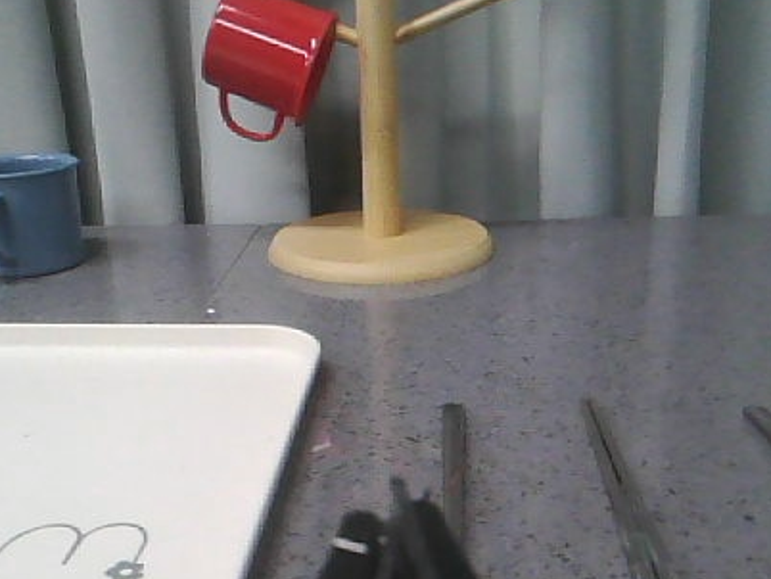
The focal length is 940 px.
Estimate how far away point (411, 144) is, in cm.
69.8
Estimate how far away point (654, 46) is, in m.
0.669
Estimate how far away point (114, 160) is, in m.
0.711
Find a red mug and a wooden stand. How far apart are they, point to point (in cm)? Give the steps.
Red mug: at (271, 41), depth ≈ 56.6 cm
Wooden stand: at (376, 246), depth ≈ 61.1 cm
Gap across the image ≈ 13.5 cm
Depth gap = 61.1 - 56.6 = 4.5 cm
Total distance = sqrt(gap across the image^2 + depth gap^2) = sqrt(13.5^2 + 4.5^2) = 14.2 cm
